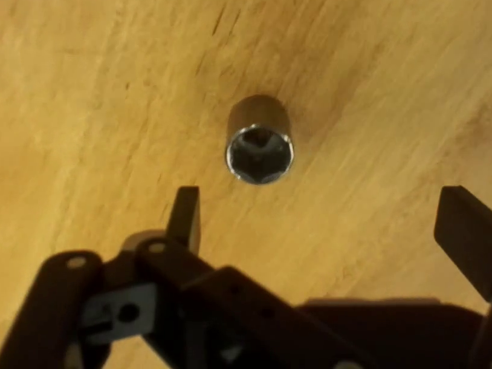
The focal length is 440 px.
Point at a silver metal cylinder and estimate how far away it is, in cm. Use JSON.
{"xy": [258, 146], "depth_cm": 19.3}
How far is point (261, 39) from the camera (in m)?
0.183
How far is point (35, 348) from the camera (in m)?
0.080
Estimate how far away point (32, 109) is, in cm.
19.9
